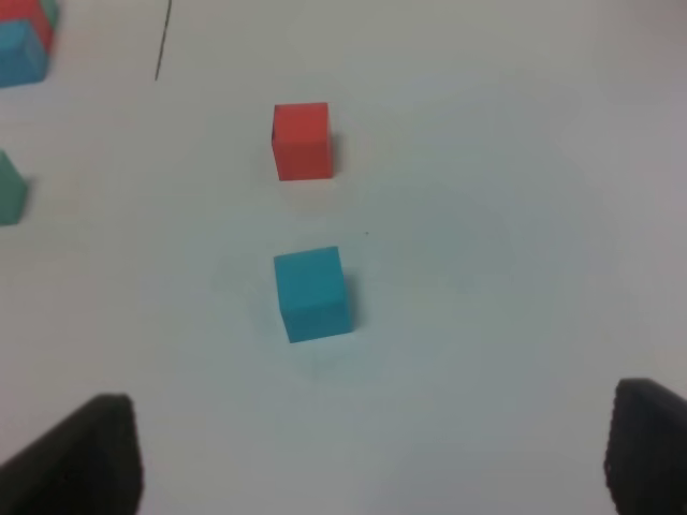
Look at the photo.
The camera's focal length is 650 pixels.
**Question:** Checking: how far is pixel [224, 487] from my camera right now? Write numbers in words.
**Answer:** Thirty-five centimetres

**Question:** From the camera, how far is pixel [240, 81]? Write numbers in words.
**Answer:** Fifty-six centimetres

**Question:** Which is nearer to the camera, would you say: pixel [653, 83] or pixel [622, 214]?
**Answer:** Pixel [622, 214]

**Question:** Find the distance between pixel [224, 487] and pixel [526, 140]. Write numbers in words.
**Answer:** Thirty-three centimetres

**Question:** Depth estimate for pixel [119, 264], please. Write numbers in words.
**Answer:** Forty-five centimetres

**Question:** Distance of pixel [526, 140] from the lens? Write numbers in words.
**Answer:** Fifty centimetres

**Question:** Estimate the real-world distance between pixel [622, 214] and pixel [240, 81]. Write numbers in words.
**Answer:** Thirty-three centimetres

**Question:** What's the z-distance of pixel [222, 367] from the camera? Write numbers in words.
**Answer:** Thirty-nine centimetres

